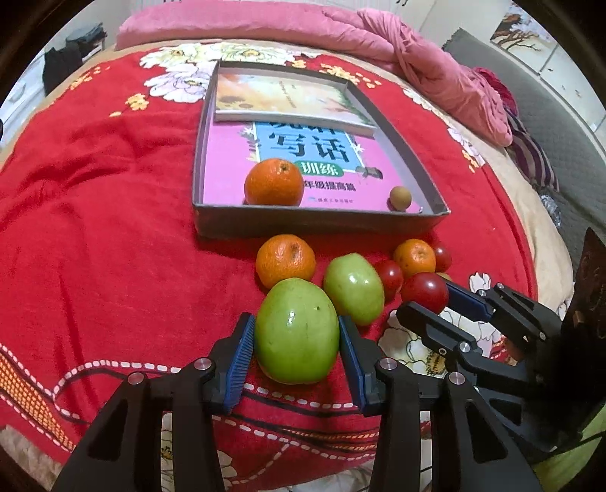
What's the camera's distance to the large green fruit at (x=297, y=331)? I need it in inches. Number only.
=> 3.8
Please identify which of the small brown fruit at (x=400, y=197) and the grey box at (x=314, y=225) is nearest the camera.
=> grey box
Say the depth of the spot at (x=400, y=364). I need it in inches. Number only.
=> 3.0
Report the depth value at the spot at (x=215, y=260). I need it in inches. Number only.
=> 5.8
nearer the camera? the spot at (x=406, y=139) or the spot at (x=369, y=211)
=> spot at (x=369, y=211)
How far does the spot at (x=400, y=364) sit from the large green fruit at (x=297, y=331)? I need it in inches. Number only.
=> 1.8
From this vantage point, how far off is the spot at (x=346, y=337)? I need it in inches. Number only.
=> 3.9
